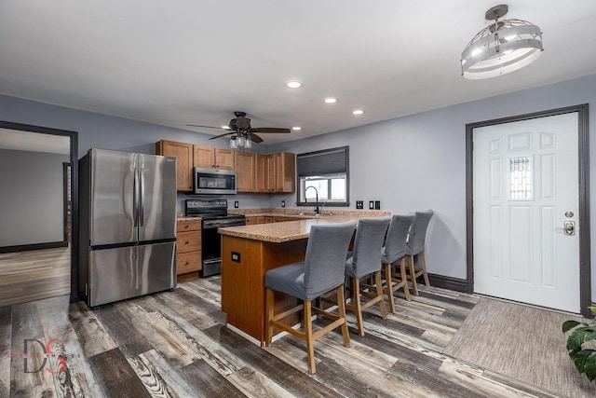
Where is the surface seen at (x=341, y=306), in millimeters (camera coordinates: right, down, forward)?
(341, 843, 2229)

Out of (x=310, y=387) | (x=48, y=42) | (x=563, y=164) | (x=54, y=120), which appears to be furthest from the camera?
(x=54, y=120)

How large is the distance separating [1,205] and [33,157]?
3.92ft

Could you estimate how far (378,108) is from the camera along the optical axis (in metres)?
3.67

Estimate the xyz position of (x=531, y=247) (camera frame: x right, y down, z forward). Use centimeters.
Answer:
(256, 53, 310)

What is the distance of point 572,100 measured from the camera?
9.26 feet

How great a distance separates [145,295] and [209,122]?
8.27 feet

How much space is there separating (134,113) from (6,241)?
5.19 meters

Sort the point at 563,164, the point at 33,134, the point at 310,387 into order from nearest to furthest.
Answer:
the point at 310,387
the point at 563,164
the point at 33,134

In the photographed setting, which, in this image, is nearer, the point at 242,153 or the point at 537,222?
the point at 537,222

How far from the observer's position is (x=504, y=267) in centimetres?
328

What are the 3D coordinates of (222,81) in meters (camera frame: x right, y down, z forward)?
(-0.75, -1.15, 2.79)

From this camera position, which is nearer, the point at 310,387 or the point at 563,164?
the point at 310,387

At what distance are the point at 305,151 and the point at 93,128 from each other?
3290mm

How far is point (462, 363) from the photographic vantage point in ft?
6.56

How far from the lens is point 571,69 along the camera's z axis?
2598mm

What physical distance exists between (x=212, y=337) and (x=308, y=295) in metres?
1.03

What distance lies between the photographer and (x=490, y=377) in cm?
186

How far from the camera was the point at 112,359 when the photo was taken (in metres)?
2.07

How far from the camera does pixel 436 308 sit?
3012 mm

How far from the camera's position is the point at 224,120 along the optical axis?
13.6 ft

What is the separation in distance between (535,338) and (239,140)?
3.47 metres
